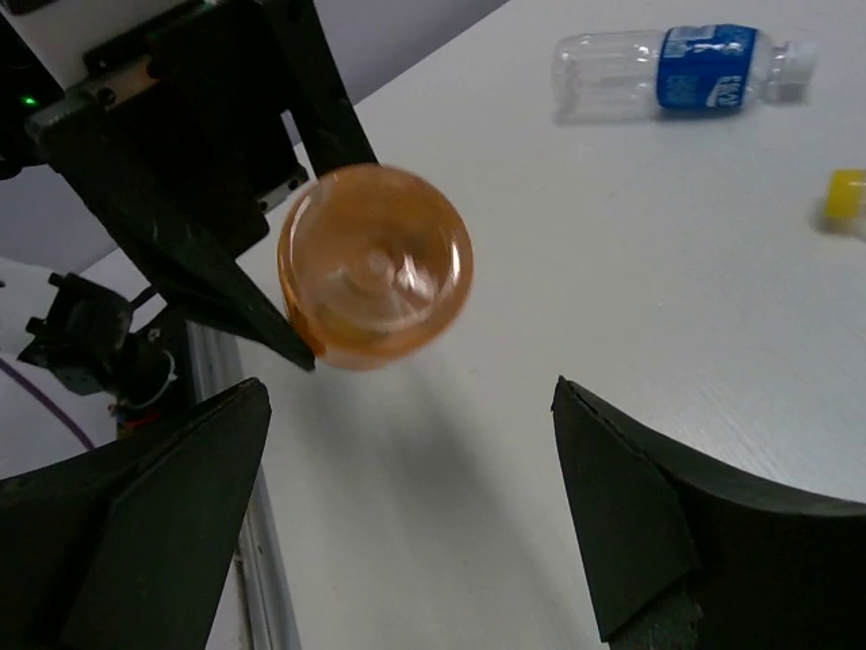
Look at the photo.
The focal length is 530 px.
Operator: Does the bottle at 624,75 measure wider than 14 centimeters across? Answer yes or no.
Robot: No.
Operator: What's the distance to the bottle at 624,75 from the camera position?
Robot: 486 millimeters.
